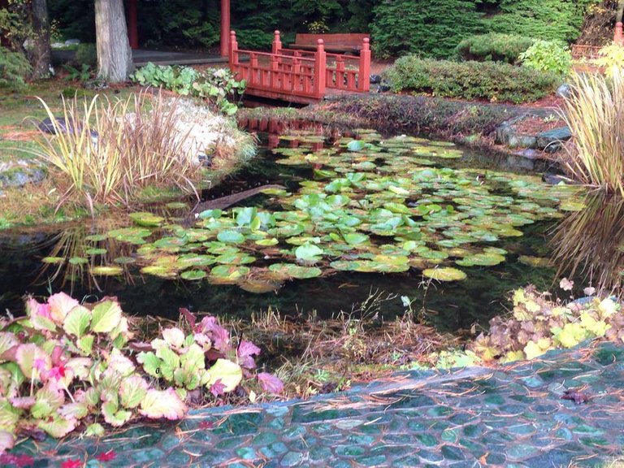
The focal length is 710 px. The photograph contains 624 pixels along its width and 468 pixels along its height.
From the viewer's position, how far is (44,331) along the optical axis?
275 centimetres

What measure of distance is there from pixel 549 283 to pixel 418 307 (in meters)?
1.03

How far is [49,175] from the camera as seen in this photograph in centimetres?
628

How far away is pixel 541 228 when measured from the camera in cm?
581

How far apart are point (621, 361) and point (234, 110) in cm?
865

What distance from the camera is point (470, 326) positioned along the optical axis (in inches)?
158

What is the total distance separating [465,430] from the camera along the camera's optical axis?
244 cm

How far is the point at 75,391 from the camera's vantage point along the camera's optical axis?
2566mm

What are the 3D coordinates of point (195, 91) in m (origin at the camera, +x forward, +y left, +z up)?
(11.92, 1.97, 2.41)

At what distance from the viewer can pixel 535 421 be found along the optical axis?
2496 millimetres

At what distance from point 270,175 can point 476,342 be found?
14.9 ft

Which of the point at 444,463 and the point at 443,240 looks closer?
the point at 444,463

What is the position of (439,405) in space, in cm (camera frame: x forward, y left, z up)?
(261, -47, -64)

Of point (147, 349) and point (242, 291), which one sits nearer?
point (147, 349)

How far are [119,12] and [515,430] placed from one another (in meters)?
11.0

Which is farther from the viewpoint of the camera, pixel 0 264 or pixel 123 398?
pixel 0 264

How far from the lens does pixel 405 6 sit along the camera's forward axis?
54.7ft

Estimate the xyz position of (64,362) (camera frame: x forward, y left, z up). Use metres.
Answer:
(2.62, 0.92, -0.48)

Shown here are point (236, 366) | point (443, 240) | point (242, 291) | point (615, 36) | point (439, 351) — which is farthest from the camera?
point (615, 36)

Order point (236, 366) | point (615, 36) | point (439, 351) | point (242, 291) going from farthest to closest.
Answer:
1. point (615, 36)
2. point (242, 291)
3. point (439, 351)
4. point (236, 366)

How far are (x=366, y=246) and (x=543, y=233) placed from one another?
5.19 ft

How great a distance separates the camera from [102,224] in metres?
5.73

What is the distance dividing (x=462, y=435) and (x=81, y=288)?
115 inches
